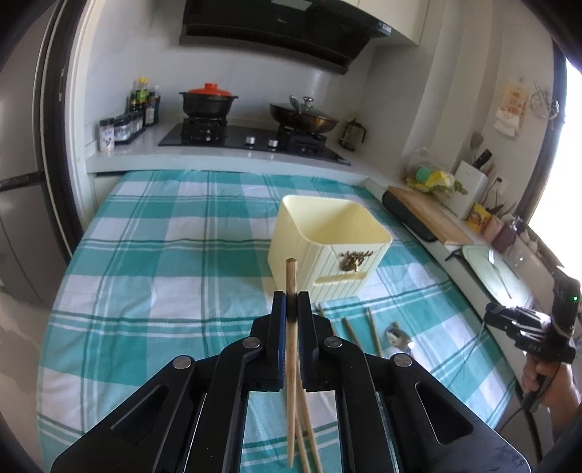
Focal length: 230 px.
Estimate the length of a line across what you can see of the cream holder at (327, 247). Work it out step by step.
Physical size: about 18.9 cm
Opposite edges: (316, 303), (341, 198)
Size in the image = sqrt((341 - 316)^2 + (303 - 198)^2) = 108 px
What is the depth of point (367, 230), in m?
0.374
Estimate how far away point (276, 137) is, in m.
0.960
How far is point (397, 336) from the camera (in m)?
0.327
